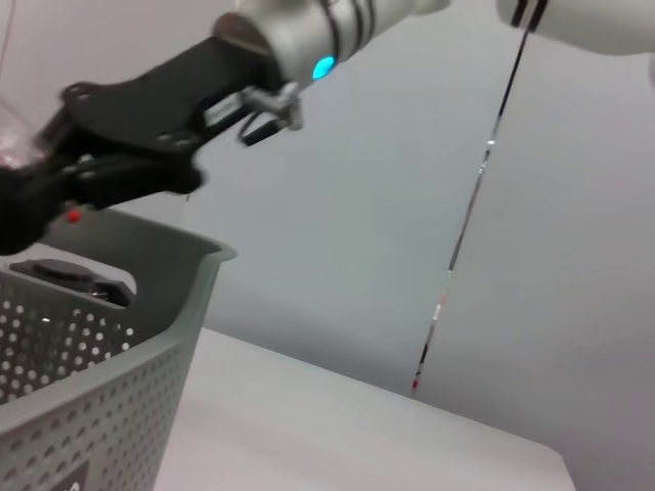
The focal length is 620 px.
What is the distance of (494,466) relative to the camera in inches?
26.87

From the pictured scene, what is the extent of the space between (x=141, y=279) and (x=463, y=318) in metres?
0.553

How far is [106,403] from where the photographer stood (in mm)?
258

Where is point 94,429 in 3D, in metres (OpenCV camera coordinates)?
(-0.091, 0.073, 0.254)

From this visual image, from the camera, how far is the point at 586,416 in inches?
32.57

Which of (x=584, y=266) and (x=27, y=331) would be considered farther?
(x=584, y=266)

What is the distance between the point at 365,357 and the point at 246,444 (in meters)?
0.360

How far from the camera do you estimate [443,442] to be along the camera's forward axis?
2.322 feet

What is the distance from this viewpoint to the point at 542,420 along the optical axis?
2.765ft

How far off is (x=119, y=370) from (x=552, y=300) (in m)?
0.703

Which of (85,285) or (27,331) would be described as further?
(85,285)

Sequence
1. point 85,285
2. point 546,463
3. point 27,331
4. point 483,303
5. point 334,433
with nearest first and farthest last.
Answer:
point 27,331
point 85,285
point 334,433
point 546,463
point 483,303

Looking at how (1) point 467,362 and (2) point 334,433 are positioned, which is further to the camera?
(1) point 467,362

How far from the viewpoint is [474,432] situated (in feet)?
2.522

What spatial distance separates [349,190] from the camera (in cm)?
88.2

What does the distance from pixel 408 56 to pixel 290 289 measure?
36.6 centimetres

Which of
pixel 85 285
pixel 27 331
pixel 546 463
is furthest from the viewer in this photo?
pixel 546 463

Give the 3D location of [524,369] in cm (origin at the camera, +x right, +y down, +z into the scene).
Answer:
(27.5, 16.2, 84.7)

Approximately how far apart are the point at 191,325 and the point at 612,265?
0.663 m

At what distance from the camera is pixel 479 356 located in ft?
2.824

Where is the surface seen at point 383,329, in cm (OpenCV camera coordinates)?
(9.0, 11.5, 89.3)

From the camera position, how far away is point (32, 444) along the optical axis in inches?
8.28

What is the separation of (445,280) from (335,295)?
158mm
